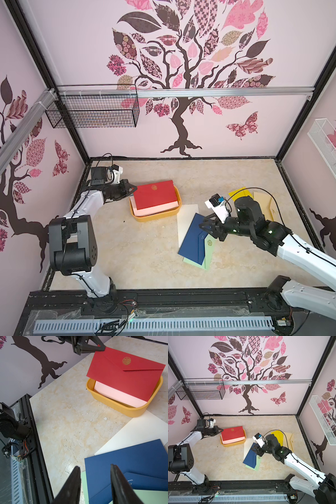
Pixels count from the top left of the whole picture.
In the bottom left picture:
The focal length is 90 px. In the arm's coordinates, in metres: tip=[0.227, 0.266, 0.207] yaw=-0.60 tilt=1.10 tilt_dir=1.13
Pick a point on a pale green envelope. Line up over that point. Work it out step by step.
Pale green envelope: pixel (153, 496)
Going straight down, the gripper lands at: (116, 481)
Error right in the picture ≈ 0.078 m
Error up in the picture ≈ -0.028 m
Picture right, in the arm's axes = (cos(yaw), sin(yaw)) = (cos(-0.60), sin(-0.60)) = (0.825, -0.565)
Picture up, in the arm's axes = (-sin(yaw), cos(yaw)) = (0.565, 0.825)
Move = error right × picture right + error up × picture up = 0.078 × (0.825, -0.565) + (-0.028) × (0.565, 0.825) = (0.049, -0.067) m
New position = tip + move = (0.227, 0.266) + (0.049, -0.067) = (0.276, 0.199) m
Distance to move = √(0.049² + (-0.067)²) = 0.083 m
Lined up before the move (within 0.02 m)? 0.083 ≥ 0.02, so no
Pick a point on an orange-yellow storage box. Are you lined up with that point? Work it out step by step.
Orange-yellow storage box: pixel (123, 408)
Going straight down, the gripper lands at: (116, 481)
Error right in the picture ≈ 0.048 m
Error up in the picture ≈ 0.166 m
Picture right, in the arm's axes = (cos(yaw), sin(yaw)) = (cos(-0.60), sin(-0.60)) = (0.825, -0.565)
Picture up, in the arm's axes = (-sin(yaw), cos(yaw)) = (0.565, 0.825)
Move = error right × picture right + error up × picture up = 0.048 × (0.825, -0.565) + 0.166 × (0.565, 0.825) = (0.133, 0.110) m
New position = tip + move = (0.227, 0.266) + (0.133, 0.110) = (0.360, 0.376) m
Distance to move = √(0.133² + 0.110²) = 0.173 m
Lined up (within 0.02 m)? 0.173 ≥ 0.02, so no
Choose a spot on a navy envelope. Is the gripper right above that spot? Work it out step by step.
Navy envelope: pixel (131, 456)
Going straight down, the gripper lands at: (116, 481)
Error right in the picture ≈ 0.047 m
Error up in the picture ≈ 0.053 m
Picture right, in the arm's axes = (cos(yaw), sin(yaw)) = (cos(-0.60), sin(-0.60)) = (0.825, -0.565)
Picture up, in the arm's axes = (-sin(yaw), cos(yaw)) = (0.565, 0.825)
Move = error right × picture right + error up × picture up = 0.047 × (0.825, -0.565) + 0.053 × (0.565, 0.825) = (0.069, 0.017) m
New position = tip + move = (0.227, 0.266) + (0.069, 0.017) = (0.296, 0.283) m
Distance to move = √(0.069² + 0.017²) = 0.071 m
Lined up (within 0.02 m)? 0.071 ≥ 0.02, so no
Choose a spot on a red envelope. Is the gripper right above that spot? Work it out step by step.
Red envelope: pixel (123, 375)
Going straight down, the gripper lands at: (116, 481)
Error right in the picture ≈ 0.065 m
Error up in the picture ≈ 0.264 m
Picture right, in the arm's axes = (cos(yaw), sin(yaw)) = (cos(-0.60), sin(-0.60)) = (0.825, -0.565)
Picture up, in the arm's axes = (-sin(yaw), cos(yaw)) = (0.565, 0.825)
Move = error right × picture right + error up × picture up = 0.065 × (0.825, -0.565) + 0.264 × (0.565, 0.825) = (0.203, 0.181) m
New position = tip + move = (0.227, 0.266) + (0.203, 0.181) = (0.430, 0.447) m
Distance to move = √(0.203² + 0.181²) = 0.272 m
Lined up (within 0.02 m)? 0.272 ≥ 0.02, so no
